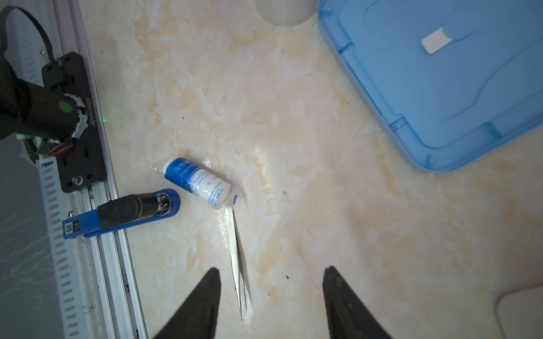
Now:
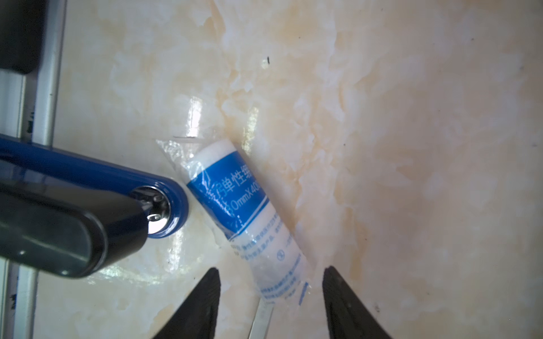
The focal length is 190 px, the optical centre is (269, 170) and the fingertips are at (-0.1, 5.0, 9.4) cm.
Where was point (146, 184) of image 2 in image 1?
[159, 193]
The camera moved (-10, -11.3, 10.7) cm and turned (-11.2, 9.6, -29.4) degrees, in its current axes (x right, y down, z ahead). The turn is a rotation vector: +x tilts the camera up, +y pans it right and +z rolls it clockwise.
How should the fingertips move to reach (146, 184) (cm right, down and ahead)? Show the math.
In image 1: (159, 193)
Lens distortion: small
Without the rotation = (159, 193) rotated by (11.2, -9.6, 29.4) degrees = (122, 83)
Shift in y = 83 - 184 = -101 px
Pixels from centre = 83 - 170 = -87 px
Depth = (focal length · move down - pixels from centre · move ahead) / shift = (190 · (-11.3) - (-87) · 10.7) / (-101) = (-2147 - (-930.9)) / (-101) = -1216.1 / (-101) = 12.0 cm
Right of the camera = (x - centre x) · depth / focal length = (146 - 269) · 12.0 / 190 = -7.8 cm
Down from the camera = (y - centre y) · depth / focal length = (184 - 170) · 12.0 / 190 = 0.9 cm
Offset = (right, down, depth) - fingertips = (-7.8, 0.9, 12.0) - (-0.1, 5.0, 9.4) = (-7.7, -4.1, 2.6) cm
Between the fingers? no
